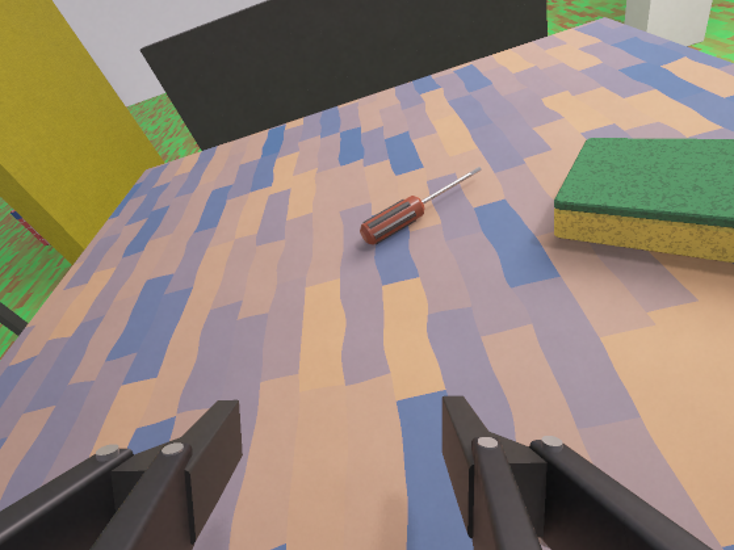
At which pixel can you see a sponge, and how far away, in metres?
[684,198], 0.201 metres

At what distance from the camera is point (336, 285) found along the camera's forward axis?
0.277 metres

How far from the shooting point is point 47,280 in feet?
6.264

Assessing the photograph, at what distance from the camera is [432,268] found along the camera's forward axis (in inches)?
10.28

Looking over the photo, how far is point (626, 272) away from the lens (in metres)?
0.214

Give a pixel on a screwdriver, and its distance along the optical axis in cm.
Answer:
(401,214), 29.0 cm

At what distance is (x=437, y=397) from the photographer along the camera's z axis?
19.6cm

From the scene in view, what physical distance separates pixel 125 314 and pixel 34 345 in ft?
0.265

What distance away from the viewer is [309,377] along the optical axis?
228mm

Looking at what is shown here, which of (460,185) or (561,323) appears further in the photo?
(460,185)

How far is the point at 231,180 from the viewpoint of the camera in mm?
465

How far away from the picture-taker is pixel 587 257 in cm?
22.9

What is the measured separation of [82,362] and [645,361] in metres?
0.352

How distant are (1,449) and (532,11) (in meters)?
0.844

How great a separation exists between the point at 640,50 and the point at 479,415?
1.374 ft

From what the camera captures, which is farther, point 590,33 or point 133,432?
point 590,33

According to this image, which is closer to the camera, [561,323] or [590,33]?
[561,323]

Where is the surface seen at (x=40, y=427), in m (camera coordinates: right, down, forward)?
(-0.208, 0.097, 0.265)

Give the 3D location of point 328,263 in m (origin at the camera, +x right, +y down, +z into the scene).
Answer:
(-0.028, -0.009, 0.298)
